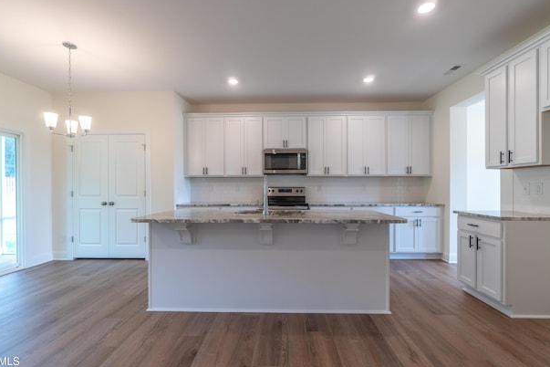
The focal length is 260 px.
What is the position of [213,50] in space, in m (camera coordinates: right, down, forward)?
(-0.69, -1.52, 2.97)

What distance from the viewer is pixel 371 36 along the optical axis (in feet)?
8.69

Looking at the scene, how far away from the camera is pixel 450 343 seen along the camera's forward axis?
1.93 m

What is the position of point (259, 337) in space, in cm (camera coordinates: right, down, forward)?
(-12, 122, 205)

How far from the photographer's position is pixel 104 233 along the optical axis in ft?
14.3

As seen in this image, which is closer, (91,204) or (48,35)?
(48,35)

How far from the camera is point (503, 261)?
230 centimetres

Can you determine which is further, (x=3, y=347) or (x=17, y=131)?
(x=17, y=131)

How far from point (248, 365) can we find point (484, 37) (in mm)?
3742

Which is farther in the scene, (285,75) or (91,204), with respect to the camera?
(91,204)

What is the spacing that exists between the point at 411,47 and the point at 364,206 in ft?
7.75

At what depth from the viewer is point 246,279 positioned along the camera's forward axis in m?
2.49

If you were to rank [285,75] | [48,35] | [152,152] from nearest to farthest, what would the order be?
[48,35] → [285,75] → [152,152]

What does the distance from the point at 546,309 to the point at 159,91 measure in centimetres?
550

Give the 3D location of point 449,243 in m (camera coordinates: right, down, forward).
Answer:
(2.78, 0.95, 4.03)

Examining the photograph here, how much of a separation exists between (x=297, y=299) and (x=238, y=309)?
0.58 m

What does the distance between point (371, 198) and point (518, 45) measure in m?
2.85

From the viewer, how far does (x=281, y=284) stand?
8.10 feet

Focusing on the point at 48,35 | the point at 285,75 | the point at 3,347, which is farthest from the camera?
the point at 285,75

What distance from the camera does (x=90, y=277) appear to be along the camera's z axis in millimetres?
3522

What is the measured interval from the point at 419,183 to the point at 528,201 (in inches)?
81.0

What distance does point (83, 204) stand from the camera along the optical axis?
4.40 metres

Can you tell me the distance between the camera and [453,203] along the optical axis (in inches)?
156
